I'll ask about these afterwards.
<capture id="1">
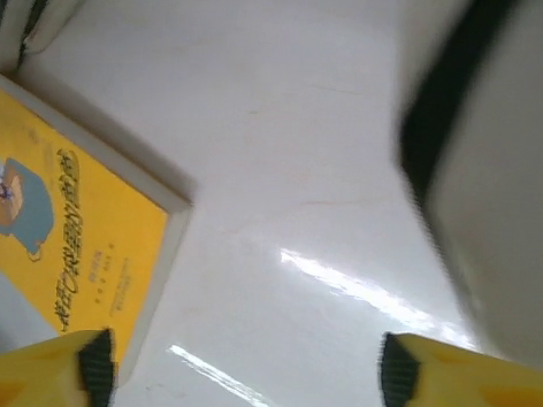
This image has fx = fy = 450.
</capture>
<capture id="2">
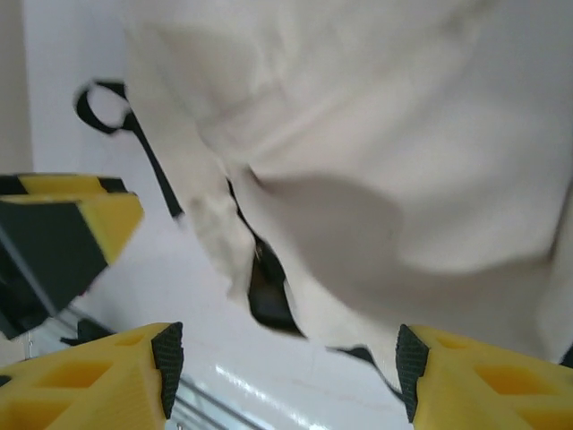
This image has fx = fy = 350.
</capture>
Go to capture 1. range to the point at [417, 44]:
157 mm
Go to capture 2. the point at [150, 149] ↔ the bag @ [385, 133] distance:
299 mm
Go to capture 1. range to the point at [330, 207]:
188 mm
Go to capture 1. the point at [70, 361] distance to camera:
75 mm
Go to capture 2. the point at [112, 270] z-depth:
477 mm
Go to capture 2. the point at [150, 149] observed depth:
395 mm
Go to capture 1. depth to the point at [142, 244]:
228 mm
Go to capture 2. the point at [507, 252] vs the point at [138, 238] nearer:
the point at [507, 252]
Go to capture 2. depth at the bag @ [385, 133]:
176 mm
